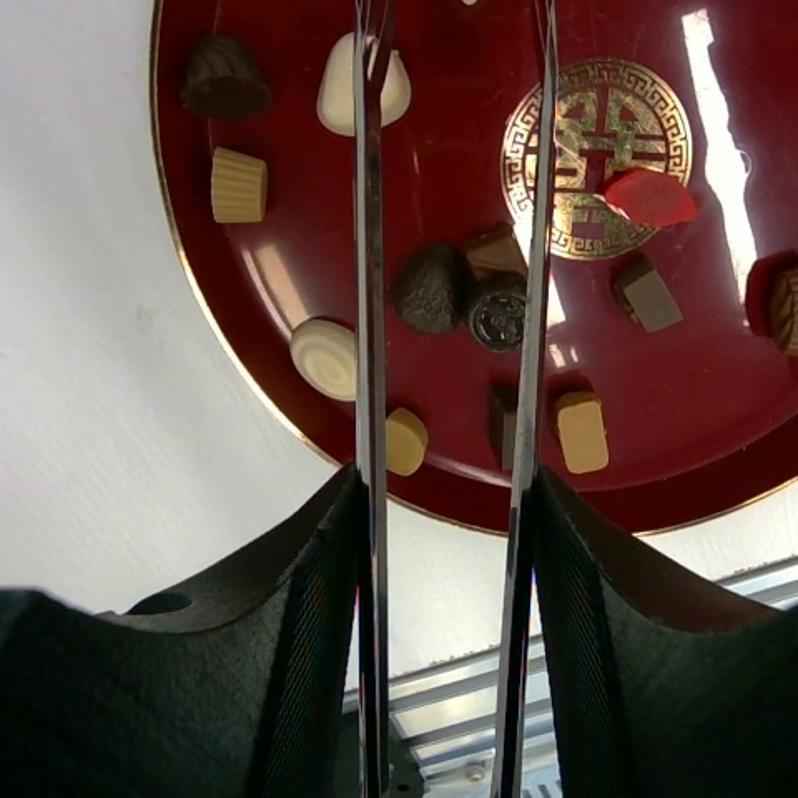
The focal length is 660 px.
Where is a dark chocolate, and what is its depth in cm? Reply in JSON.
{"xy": [223, 87], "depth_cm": 20.6}
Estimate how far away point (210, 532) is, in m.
0.31
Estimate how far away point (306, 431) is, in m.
0.26
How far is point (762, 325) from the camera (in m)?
0.27
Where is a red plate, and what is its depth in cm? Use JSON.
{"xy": [767, 100], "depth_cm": 23.1}
